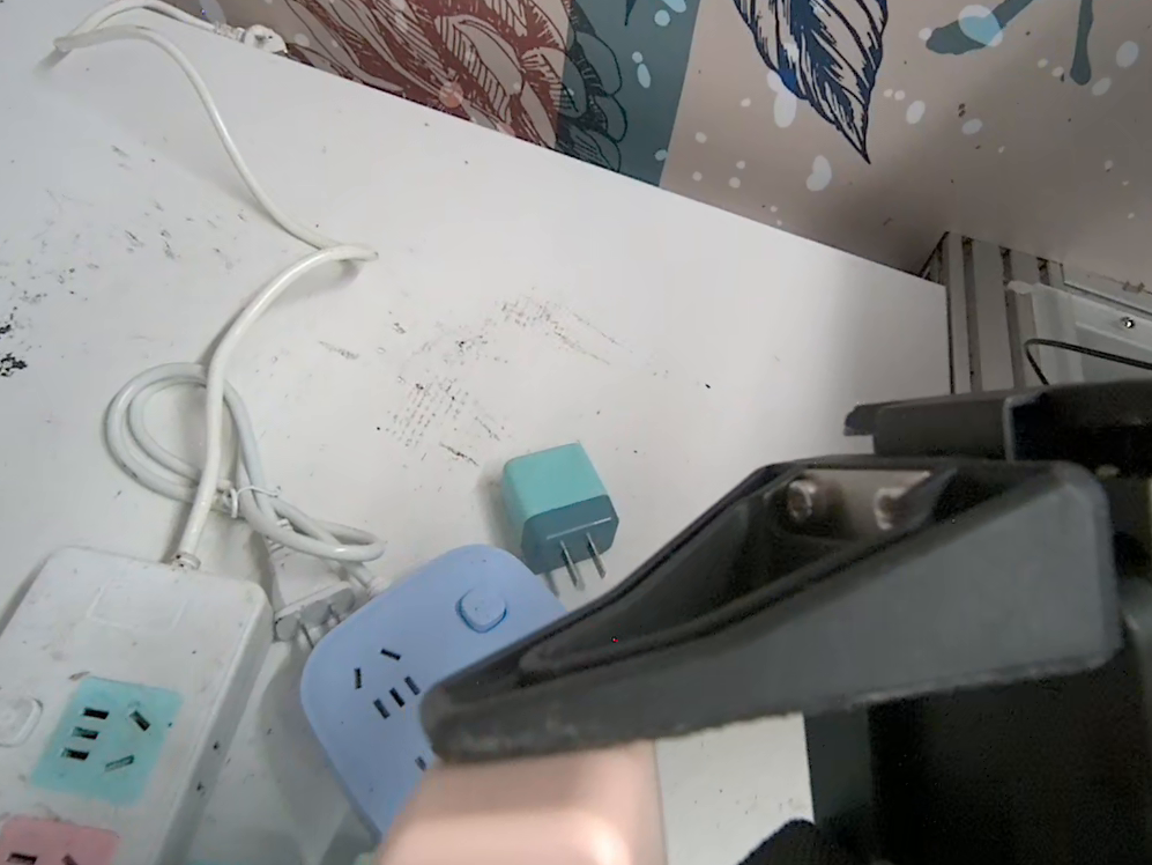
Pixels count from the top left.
1. Is the white power strip located at (58, 835) closer to the image's right edge than to its left edge?
No.
2. Placing cropped thumbnails of the white power strip located at (58, 835) and the lavender socket cube located at (406, 668) side by side in their original left-to-right order, which would be at the right end, the white power strip located at (58, 835) or the lavender socket cube located at (406, 668)?
The lavender socket cube.
3. In a y-up frame laid over the photo, is the y component of the offset vector from the white power strip located at (58, 835) toward the teal plug located at (558, 501) negative or positive?
Positive.
4. If you rotated this photo by 180 degrees, would the teal plug located at (558, 501) be the higher of the two, compared with the lavender socket cube located at (406, 668)?
No.
